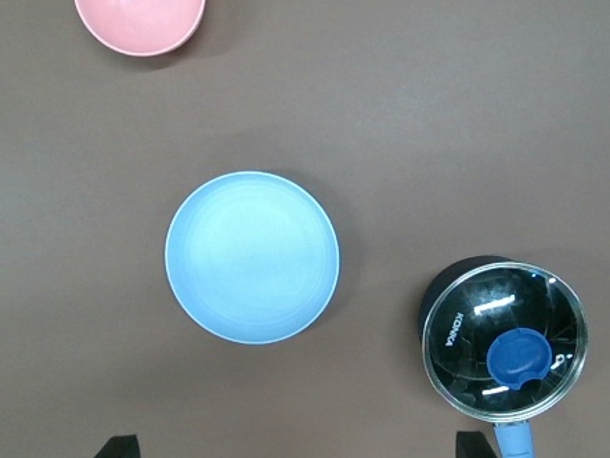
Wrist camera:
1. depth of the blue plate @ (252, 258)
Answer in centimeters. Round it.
Roughly 63cm.
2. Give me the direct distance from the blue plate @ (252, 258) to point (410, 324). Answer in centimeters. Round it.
Roughly 20cm.
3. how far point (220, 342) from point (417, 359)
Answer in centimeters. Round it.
Roughly 24cm.
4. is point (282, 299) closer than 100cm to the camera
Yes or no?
Yes.
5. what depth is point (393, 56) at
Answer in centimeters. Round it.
Roughly 59cm.
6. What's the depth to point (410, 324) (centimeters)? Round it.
Roughly 63cm.
